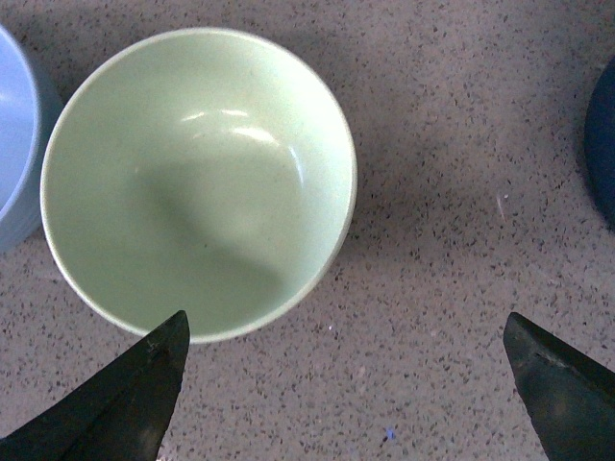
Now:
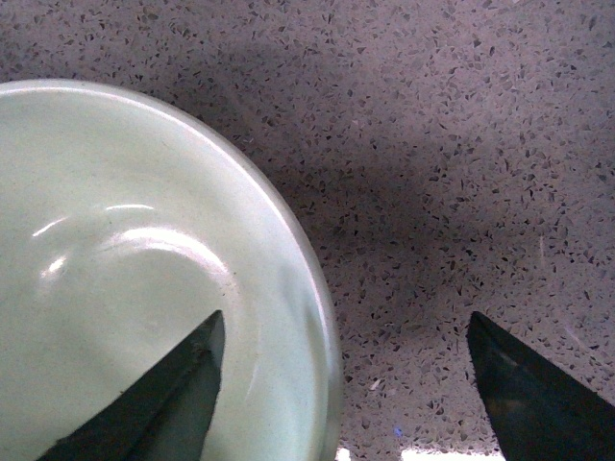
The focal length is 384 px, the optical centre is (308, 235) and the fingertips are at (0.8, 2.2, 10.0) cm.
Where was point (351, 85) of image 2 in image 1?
[357, 55]
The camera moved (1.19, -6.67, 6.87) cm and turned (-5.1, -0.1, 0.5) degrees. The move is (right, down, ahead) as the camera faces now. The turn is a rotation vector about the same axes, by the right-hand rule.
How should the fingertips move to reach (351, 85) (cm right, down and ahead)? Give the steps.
Same point in image 1: (357, 55)
Lens distortion: small
Without the rotation = (357, 55) rotated by (5.1, 0.1, -0.5) degrees = (358, 11)
Shift in y = 11 - 85 = -74 px
Pixels from centre = 11 - 235 = -224 px
Depth = (focal length * move down - pixels from centre * move ahead) / shift = (384 * (-6.67) - (-224) * 6.87) / (-74) = (-2561.28 - (-1538.88)) / (-74) = -1022.4 / (-74) = 13.8 cm
Right of the camera = (x - centre x) * depth / focal length = (351 - 308) * 13.8 / 384 = 1.5 cm
Down from the camera = (y - centre y) * depth / focal length = (85 - 235) * 13.8 / 384 = -5.4 cm
Offset = (right, down, depth) - fingertips = (1.5, -5.4, 13.8) - (0.8, 2.2, 10.0) = (0.7, -7.6, 3.8) cm
Between the fingers? no
